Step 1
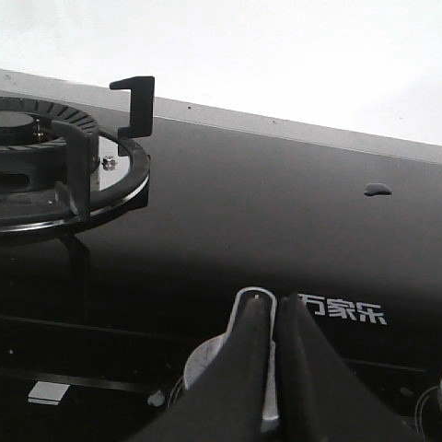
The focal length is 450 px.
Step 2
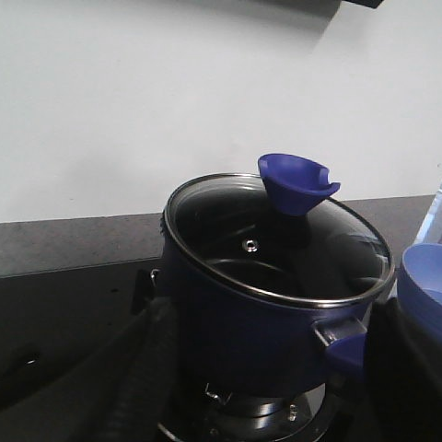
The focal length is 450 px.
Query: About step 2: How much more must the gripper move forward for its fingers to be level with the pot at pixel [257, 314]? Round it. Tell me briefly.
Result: 13cm more.
